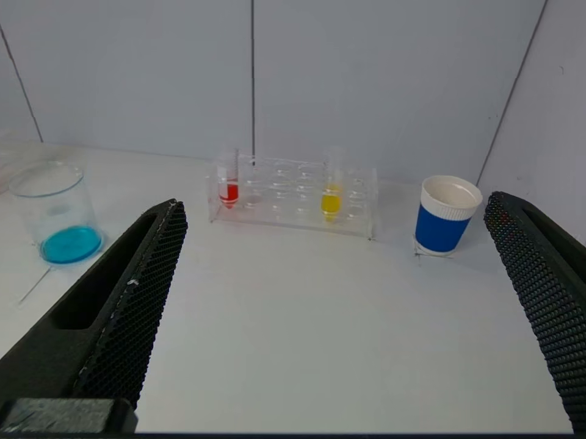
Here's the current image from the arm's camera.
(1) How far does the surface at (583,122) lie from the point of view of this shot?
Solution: 16.5in.
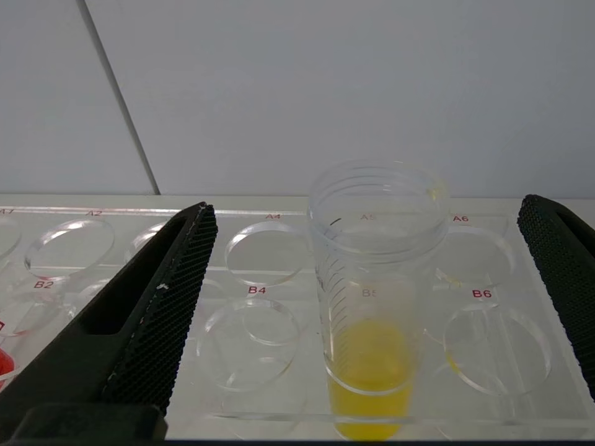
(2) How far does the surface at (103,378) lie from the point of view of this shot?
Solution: 2.7in.
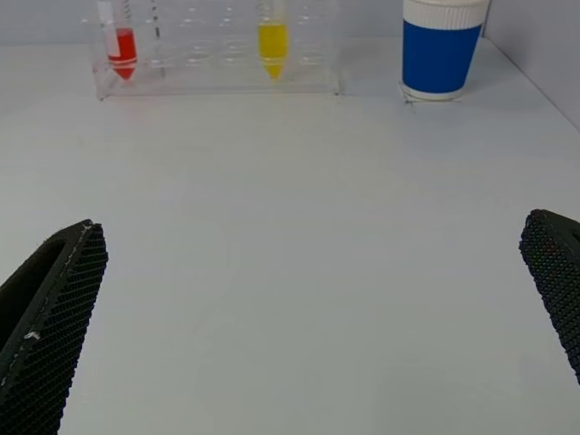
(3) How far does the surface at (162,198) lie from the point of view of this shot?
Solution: 15.5in.
